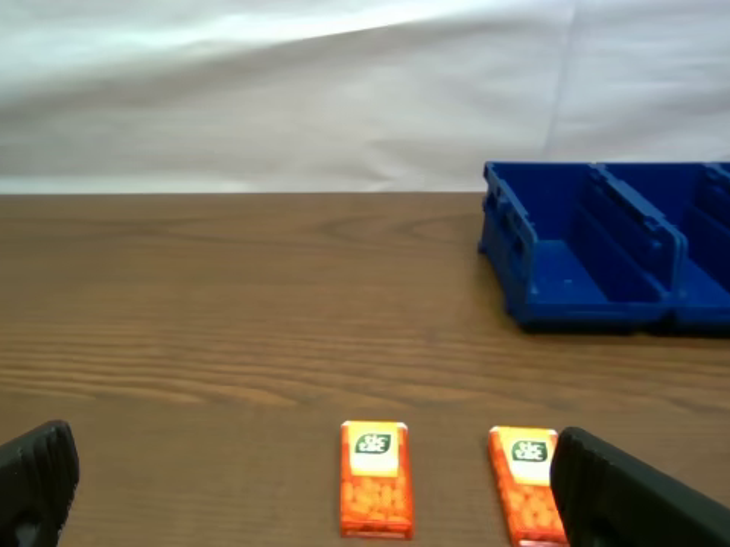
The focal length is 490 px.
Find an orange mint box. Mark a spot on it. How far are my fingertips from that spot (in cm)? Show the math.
Where the fingertips would meet: pixel (305, 457), depth ≈ 9.6 cm
Orange mint box: pixel (377, 485), depth ≈ 25.7 cm
Ahead = object depth − fingertip depth = 25.7 − 9.6 = 16.1 cm
Right of the fingertips ≈ 3.8 cm
Down from the fingertips ≈ 7.5 cm
Total distance = √(ahead² + right² + down²) = √(16.1² + 3.8² + 7.5²) = 18.2 cm
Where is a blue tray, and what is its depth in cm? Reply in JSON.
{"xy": [630, 245], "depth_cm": 37.7}
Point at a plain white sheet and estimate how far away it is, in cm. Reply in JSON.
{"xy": [29, 96], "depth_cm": 59.4}
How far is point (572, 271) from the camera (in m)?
0.441
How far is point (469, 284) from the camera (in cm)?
43.4
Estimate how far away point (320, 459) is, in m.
0.287
